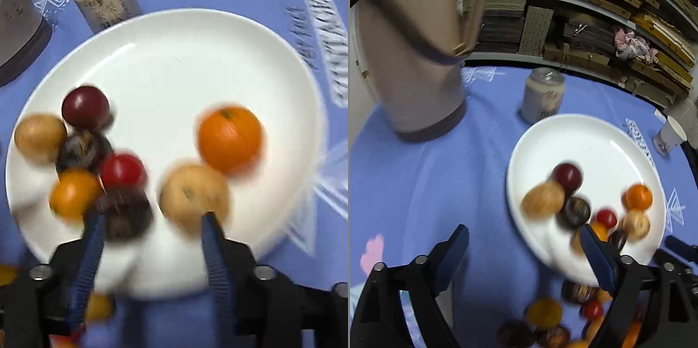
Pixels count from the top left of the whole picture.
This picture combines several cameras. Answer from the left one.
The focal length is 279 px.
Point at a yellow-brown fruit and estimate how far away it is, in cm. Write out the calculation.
Position in the image: (195, 195)
Edge pixels: (162, 214), (226, 180)
Apparent size = √((226 - 162)² + (214 - 180)²) = 72 px
Physical size ≈ 4.2 cm
Depth = focal length · physical size / apparent size = 279 · 4.2 / 72 = 16.3 cm
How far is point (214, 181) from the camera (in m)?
0.154
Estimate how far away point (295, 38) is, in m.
0.236
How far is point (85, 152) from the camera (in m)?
0.204
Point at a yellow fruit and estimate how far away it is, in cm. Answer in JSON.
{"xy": [41, 137], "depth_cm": 20.9}
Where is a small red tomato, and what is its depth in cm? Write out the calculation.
Position in the image: (123, 170)
Edge pixels: (99, 172), (145, 169)
Apparent size = √((145 - 99)² + (172 - 169)²) = 46 px
Physical size ≈ 3.1 cm
Depth = focal length · physical size / apparent size = 279 · 3.1 / 46 = 18.8 cm
